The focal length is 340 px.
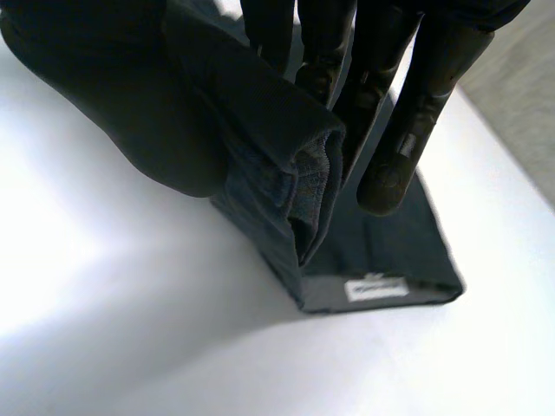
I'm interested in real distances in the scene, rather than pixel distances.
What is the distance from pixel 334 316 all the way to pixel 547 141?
0.572m

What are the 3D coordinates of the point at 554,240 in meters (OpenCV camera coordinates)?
(0.465, 0.059, 0.561)

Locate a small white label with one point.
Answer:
(375, 289)

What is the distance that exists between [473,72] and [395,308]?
57.4 cm

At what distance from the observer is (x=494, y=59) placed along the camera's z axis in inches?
25.40

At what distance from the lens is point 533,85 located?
0.607m

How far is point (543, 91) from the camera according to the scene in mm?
598

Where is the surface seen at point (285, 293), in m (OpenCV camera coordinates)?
(0.009, 0.073, 0.284)

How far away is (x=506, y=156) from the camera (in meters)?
0.647

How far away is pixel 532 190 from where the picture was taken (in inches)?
24.38

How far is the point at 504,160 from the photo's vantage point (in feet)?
2.079

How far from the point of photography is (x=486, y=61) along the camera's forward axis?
0.656 m

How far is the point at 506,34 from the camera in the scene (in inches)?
24.52
